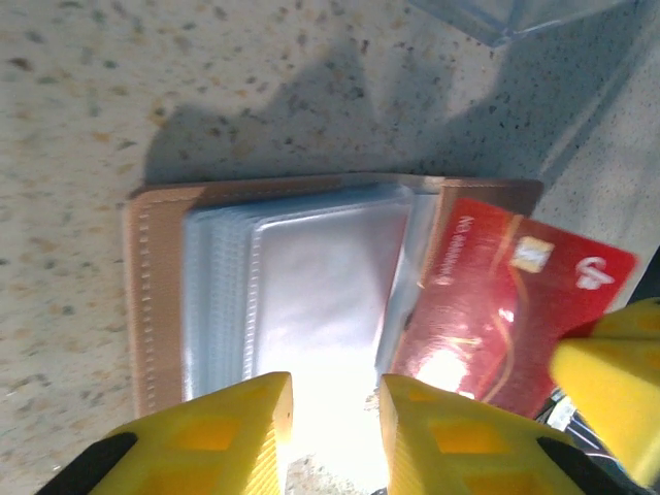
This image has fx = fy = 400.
After rotating the photo 90 degrees clockwise, is the tan wallet lower or higher than the card @ 514,283? Answer: higher
To remove the card @ 514,283 from the shot by discarding one half, right or left, which half goes? Answer: right
Comparing closeness to the camera, which of these claims is accurate: the card @ 514,283 is nearer or the tan wallet is nearer? Answer: the tan wallet is nearer
Suppose the planner flips the frame vertically. Which side, right or left, holds the tan wallet? Answer: left
A gripper starting at the camera moves straight at a fixed speed. Which of the card @ 514,283 or the tan wallet takes less time to reach? Answer: the tan wallet
